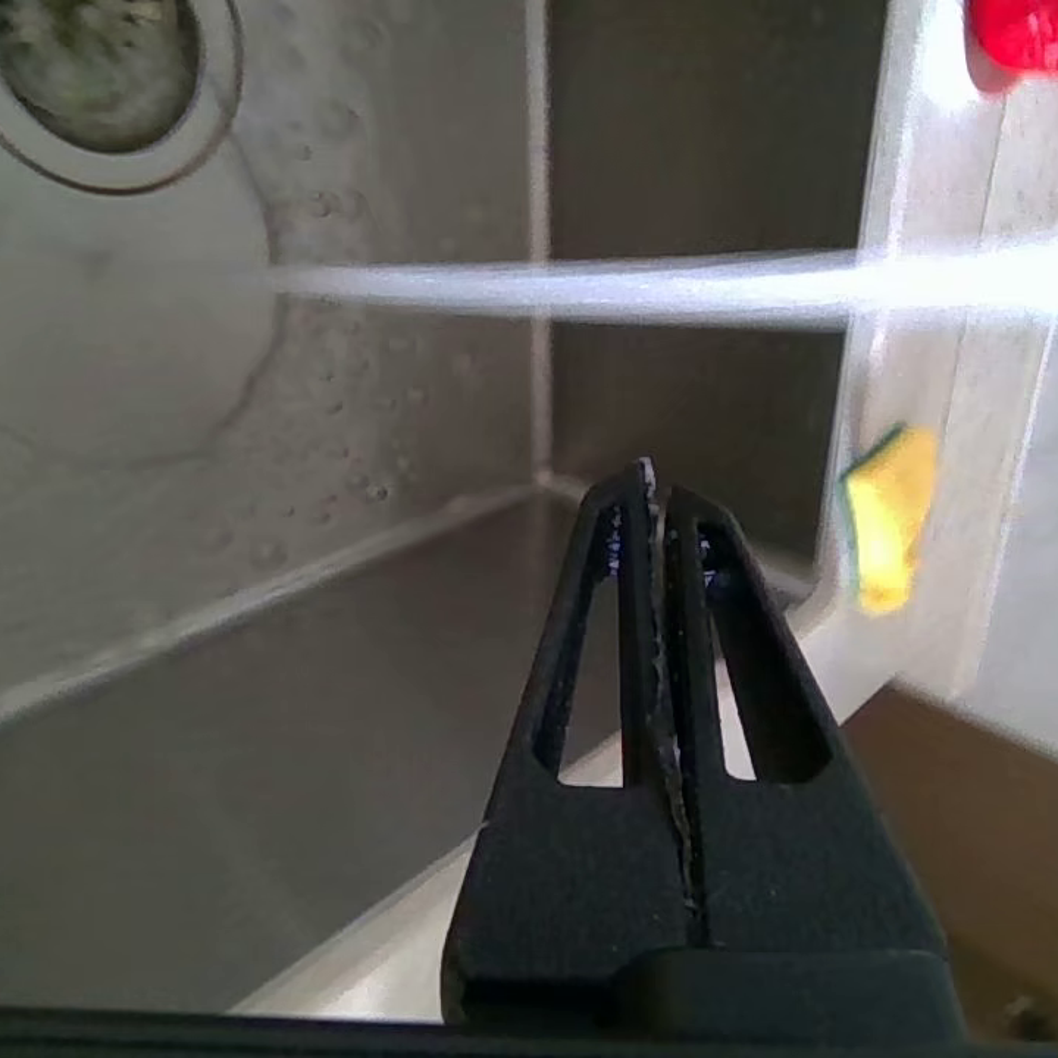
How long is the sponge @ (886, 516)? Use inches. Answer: 4 in
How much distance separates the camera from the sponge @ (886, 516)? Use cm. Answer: 51 cm
